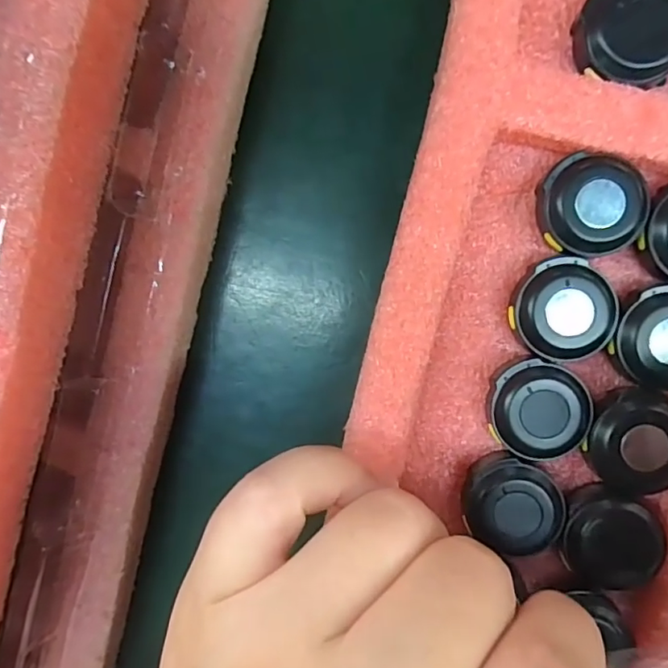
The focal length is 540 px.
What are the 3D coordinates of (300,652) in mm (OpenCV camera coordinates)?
(-6, 58, 98)

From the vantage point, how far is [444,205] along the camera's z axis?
152mm

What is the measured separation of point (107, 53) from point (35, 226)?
44mm

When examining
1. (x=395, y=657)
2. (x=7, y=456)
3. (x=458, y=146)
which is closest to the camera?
(x=395, y=657)

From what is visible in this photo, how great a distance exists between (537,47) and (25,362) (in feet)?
0.551

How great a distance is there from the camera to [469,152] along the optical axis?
151 mm

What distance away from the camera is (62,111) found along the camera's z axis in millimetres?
113

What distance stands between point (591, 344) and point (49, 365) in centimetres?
15.0

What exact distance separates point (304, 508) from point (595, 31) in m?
0.152

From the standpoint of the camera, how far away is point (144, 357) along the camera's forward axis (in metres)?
0.167

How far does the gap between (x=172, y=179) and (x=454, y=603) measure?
0.135 m

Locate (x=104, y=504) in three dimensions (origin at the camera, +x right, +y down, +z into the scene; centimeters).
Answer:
(-7.3, 5.4, 17.0)

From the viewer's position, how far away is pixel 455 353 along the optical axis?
0.172 metres

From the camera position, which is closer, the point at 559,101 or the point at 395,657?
the point at 395,657

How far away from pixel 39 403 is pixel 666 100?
18.9 cm

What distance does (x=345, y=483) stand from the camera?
0.124 metres

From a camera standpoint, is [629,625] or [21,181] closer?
[21,181]

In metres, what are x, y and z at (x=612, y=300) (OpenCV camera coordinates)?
(0.083, -0.010, 0.158)

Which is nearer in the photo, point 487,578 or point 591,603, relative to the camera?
point 487,578

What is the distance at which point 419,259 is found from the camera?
0.503 ft

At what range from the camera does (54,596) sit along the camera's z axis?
17.3cm

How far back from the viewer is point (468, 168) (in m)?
0.152

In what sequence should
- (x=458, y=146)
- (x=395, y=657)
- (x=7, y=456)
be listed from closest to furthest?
(x=395, y=657) → (x=7, y=456) → (x=458, y=146)
